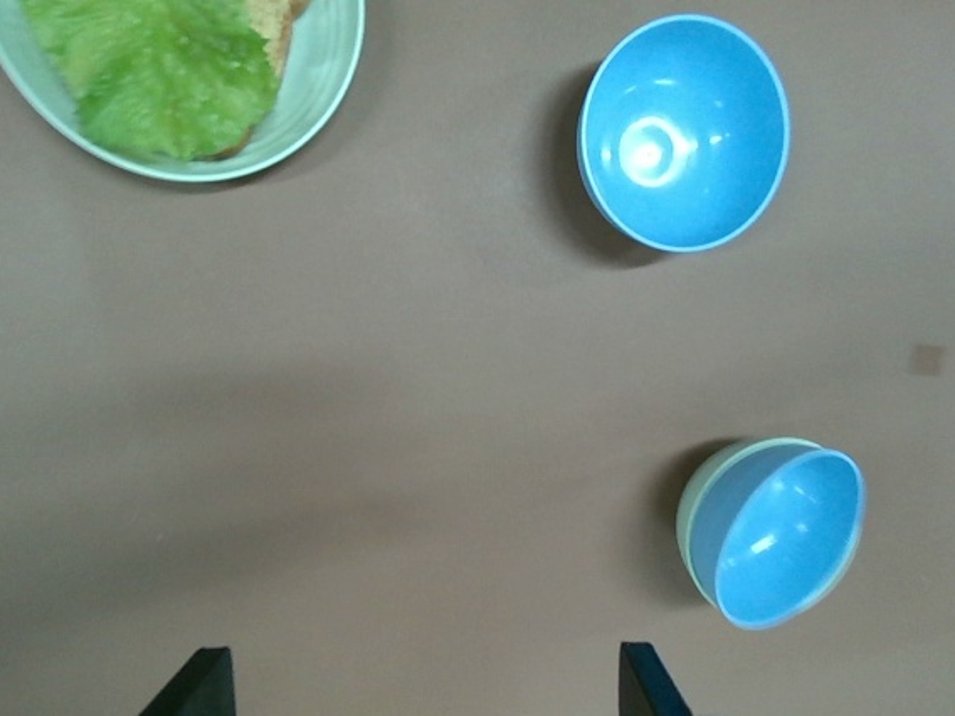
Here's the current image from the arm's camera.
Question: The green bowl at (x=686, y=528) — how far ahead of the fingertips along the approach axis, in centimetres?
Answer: Roughly 28.1 centimetres.

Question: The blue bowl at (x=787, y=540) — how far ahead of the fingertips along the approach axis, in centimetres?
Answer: Roughly 31.3 centimetres.

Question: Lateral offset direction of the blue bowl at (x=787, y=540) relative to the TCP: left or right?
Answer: Right.

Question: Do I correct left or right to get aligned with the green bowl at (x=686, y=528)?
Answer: Right.

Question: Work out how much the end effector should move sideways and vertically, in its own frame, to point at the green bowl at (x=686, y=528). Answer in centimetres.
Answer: Right 15.8 centimetres / down 4.4 centimetres.

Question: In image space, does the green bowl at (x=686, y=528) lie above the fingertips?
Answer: Yes.

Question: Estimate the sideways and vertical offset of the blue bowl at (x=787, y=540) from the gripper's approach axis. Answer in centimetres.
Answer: Right 24.5 centimetres / down 6.2 centimetres.

